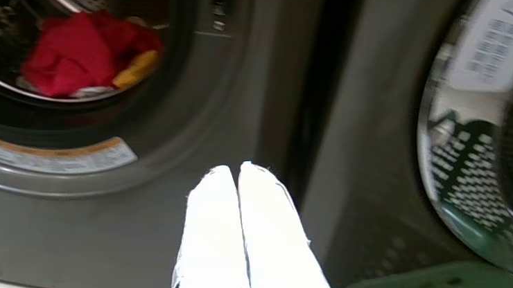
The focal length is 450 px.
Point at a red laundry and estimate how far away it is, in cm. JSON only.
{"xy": [88, 46], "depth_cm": 62.3}
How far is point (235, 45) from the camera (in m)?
0.46
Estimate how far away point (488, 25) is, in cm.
34.5
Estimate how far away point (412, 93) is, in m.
0.41
